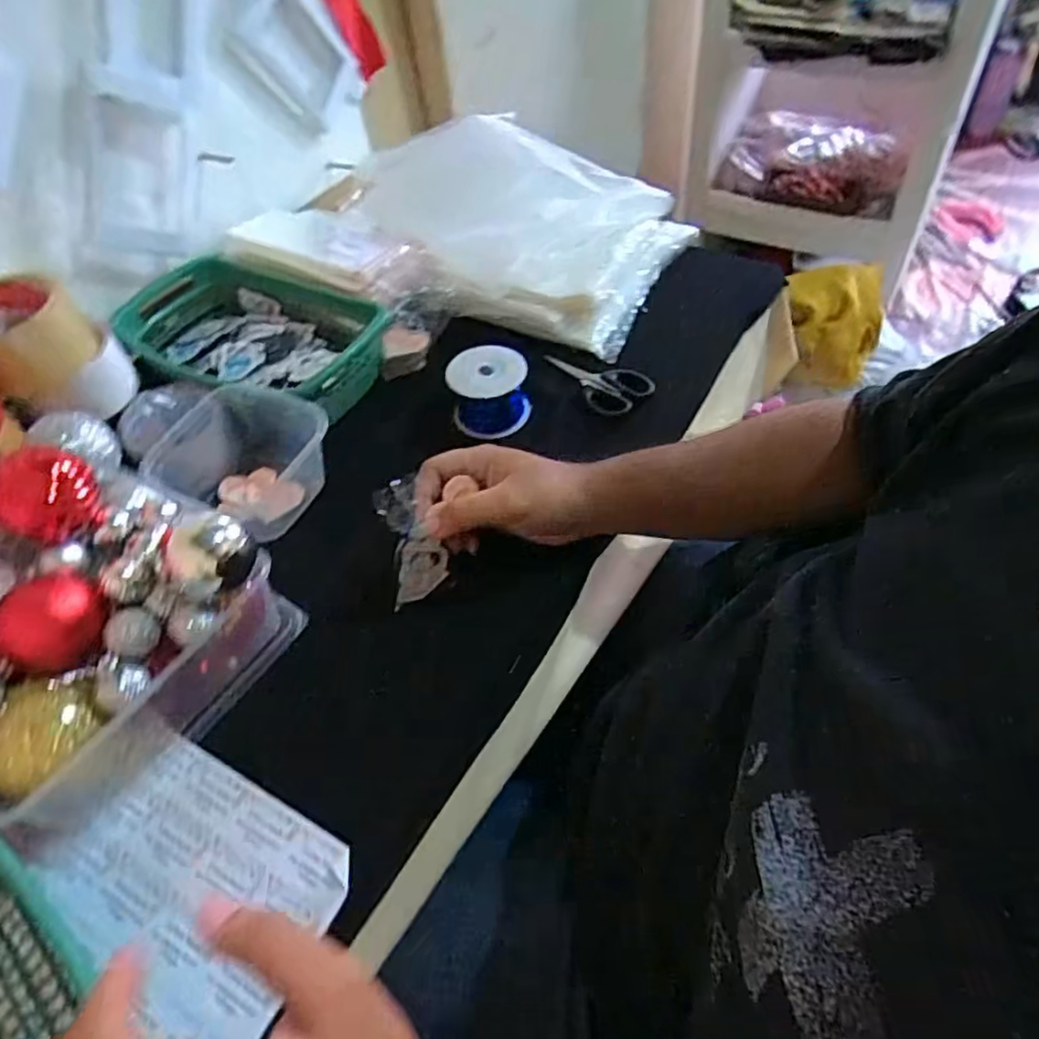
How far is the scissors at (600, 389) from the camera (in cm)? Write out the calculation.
Edge pixels: (548, 363), (654, 382)
Real size across the view ≈ 9.9 cm
Size in the image = √((654 − 548)² + (382 − 363)²) = 108 px
Focal length ≈ 670 px
Depth = focal length × real size ÷ size in the image = 670 × 9.9 ÷ 108 = 61.4 cm
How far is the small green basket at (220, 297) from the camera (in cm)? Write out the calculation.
Edge pixels: (117, 308), (380, 371)
Real size across the view ≈ 25.5 cm
Size in the image = √((380 − 117)² + (371 − 308)²) = 270 px
Depth = focal length × real size ÷ size in the image = 670 × 25.5 ÷ 270 = 63.3 cm
